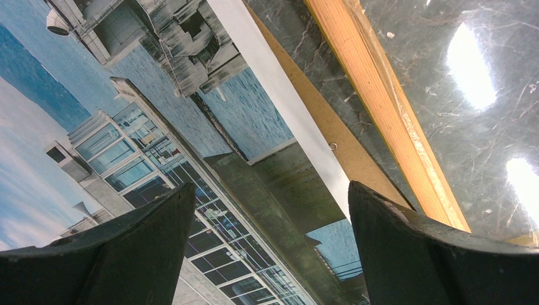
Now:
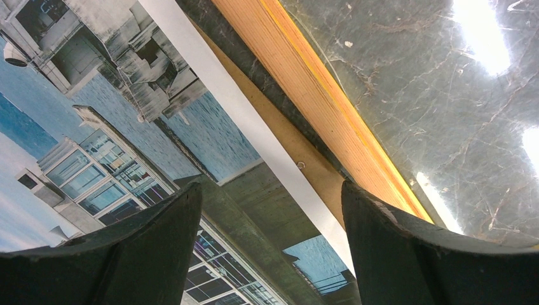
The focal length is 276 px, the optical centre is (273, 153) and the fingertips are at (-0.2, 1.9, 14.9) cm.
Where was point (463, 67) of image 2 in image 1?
[497, 64]
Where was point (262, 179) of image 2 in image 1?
[293, 159]
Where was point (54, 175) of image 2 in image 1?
[84, 148]
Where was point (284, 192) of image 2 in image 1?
[313, 174]
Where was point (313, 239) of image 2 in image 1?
[337, 222]
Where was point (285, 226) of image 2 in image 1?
[311, 208]
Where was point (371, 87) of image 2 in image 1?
[408, 78]
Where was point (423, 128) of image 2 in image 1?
[453, 122]
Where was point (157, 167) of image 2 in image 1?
[188, 144]
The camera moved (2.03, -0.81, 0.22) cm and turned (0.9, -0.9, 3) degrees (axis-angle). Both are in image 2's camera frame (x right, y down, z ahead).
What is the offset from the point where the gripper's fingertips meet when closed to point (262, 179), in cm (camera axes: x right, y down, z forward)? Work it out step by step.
Match in image 1: (293, 159)
Lens distortion: small
Without the rotation = (293, 159) rotated by (-0.9, 0.9, -3) degrees = (298, 162)
Disparity in x = 298 - 262 = 36 px
Pixels from centre = 298 - 273 = 25 px
Depth = (focal length * move right - pixels from centre * move ahead) / disparity = (276 * 2.03 - 25 * 0.22) / 36 = (560.28 - 5.5) / 36 = 554.78 / 36 = 15.4 cm
Right of the camera = (x - centre x) * depth / focal length = (262 - 273) * 15.4 / 276 = -0.6 cm
Down from the camera = (y - centre y) * depth / focal length = (179 - 153) * 15.4 / 276 = 1.5 cm
Offset = (right, down, depth) - fingertips = (-0.6, 1.5, 15.4) - (-0.2, 1.9, 14.9) = (-0.4, -0.4, 0.5) cm
Between the fingers? maybe
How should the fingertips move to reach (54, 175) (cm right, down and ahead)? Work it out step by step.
Match in image 1: (84, 148)
Lens distortion: small
Without the rotation = (84, 148) rotated by (-0.9, 0.9, -3) degrees = (90, 162)
Disparity in x = 90 - 54 = 36 px
Pixels from centre = 90 - 273 = -183 px
Depth = (focal length * move right - pixels from centre * move ahead) / disparity = (276 * 2.03 - (-183) * 0.22) / 36 = (560.28 - (-40.26)) / 36 = 600.54 / 36 = 16.7 cm
Right of the camera: about -13.4 cm
Down from the camera: about 1.3 cm
Offset = (right, down, depth) - fingertips = (-13.4, 1.3, 16.7) - (-0.2, 1.9, 14.9) = (-13.2, -0.6, 1.8) cm
Between the fingers? no
